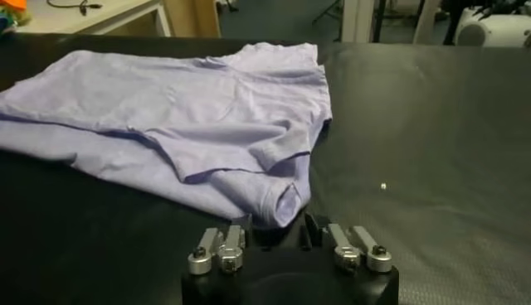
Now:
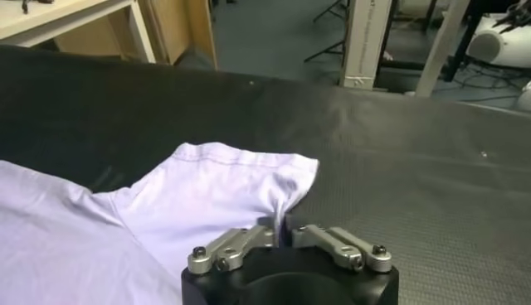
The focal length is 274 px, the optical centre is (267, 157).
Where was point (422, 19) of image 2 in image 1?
[414, 16]
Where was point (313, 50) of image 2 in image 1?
hidden
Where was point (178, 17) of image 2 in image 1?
[189, 23]
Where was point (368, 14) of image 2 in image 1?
[357, 5]
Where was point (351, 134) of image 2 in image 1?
[335, 57]
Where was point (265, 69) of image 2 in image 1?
hidden
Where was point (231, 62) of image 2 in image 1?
hidden
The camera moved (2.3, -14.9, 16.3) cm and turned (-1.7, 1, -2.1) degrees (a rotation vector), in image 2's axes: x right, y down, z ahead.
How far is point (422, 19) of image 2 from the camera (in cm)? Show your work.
Same point in image 1: (414, 16)
Lens distortion: small
Corrected for the turn = (414, 16) rotated by (1.7, -1, 2.1) degrees = (415, 12)
Parallax in x = 415 − 422 = -7 px, too small to triangulate
Depth ≈ 240.3 cm
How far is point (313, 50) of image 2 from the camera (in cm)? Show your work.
Same point in image 1: hidden, so can't triangulate
Depth ≈ 209.9 cm
